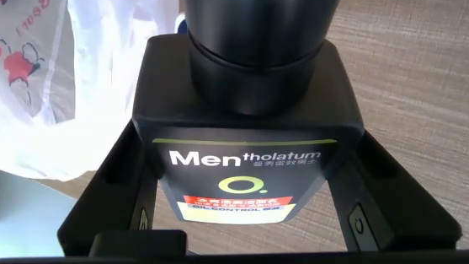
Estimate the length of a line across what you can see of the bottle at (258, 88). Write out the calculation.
Real size ≈ 6.6 cm
Opposite edges: (136, 96), (349, 83)
Apparent size = √((349 - 136)² + (96 - 83)²) = 213 px
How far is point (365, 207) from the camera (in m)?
0.079
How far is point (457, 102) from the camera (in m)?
0.226
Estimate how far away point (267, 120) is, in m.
0.079
